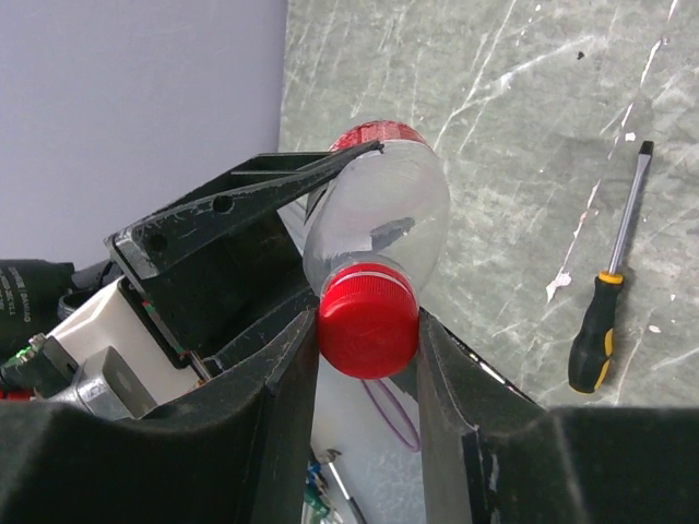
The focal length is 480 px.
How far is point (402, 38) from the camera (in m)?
0.493
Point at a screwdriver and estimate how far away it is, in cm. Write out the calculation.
Position in the image: (592, 344)
Edge pixels: (581, 392), (643, 142)
Size in the image = √((643 − 581)² + (392 − 142)²) = 258 px
Real size ≈ 19.6 cm
Depth = focal length × real size ÷ size in the image = 480 × 19.6 ÷ 258 = 36.5 cm
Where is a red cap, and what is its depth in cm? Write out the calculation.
Position in the image: (367, 313)
Edge pixels: (368, 263), (368, 378)
Size in the image = 378 − 263 = 115 px
Real size ≈ 3.5 cm
Depth = focal length × real size ÷ size in the image = 480 × 3.5 ÷ 115 = 14.6 cm
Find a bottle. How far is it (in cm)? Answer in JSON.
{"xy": [377, 215], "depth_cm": 19.2}
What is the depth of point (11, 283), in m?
0.222
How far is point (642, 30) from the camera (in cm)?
31.7
